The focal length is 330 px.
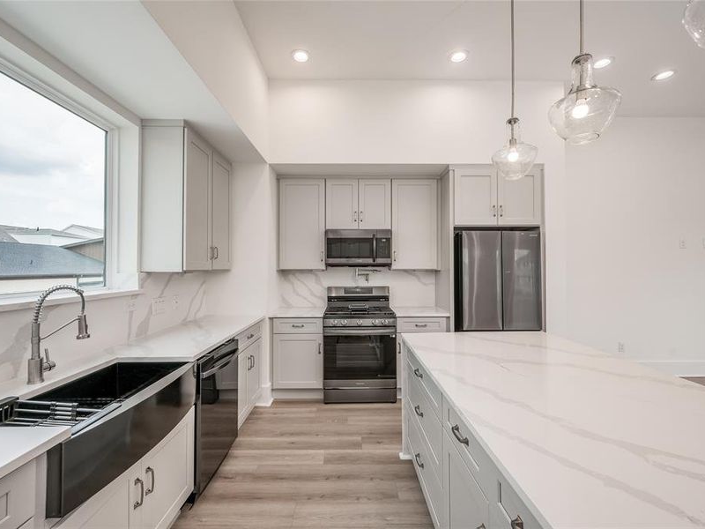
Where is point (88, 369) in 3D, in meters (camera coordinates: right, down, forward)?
(-1.30, 0.52, 1.64)

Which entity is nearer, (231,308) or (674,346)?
(231,308)

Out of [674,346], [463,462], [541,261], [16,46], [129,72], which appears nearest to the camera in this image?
[463,462]

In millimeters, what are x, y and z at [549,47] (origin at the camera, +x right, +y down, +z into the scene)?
(1656, -1828, 2826)

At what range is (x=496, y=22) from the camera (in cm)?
254

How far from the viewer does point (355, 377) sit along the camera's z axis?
3297 mm

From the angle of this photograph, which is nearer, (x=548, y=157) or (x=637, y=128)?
(x=548, y=157)

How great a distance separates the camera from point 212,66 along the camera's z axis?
1991 millimetres

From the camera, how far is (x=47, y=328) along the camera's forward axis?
1.62 metres

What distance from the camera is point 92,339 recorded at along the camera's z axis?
75.1 inches

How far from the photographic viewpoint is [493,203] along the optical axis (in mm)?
3301

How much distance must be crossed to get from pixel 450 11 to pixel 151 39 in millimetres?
2041

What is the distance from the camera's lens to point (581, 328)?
4.14 metres

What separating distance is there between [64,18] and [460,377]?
2.24 meters

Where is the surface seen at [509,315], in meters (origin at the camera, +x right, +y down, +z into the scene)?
(1.50, 0.48, 3.19)

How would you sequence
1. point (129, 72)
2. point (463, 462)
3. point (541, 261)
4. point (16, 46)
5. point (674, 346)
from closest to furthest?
point (463, 462) → point (16, 46) → point (129, 72) → point (541, 261) → point (674, 346)

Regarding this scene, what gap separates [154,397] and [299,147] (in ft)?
8.34

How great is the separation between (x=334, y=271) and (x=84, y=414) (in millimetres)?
2807

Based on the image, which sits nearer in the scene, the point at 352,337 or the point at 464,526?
the point at 464,526

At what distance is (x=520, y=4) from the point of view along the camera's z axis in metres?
2.36

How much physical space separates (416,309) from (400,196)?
129 centimetres

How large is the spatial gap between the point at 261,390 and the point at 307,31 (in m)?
3.16

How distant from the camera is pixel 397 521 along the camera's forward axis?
1.79 metres
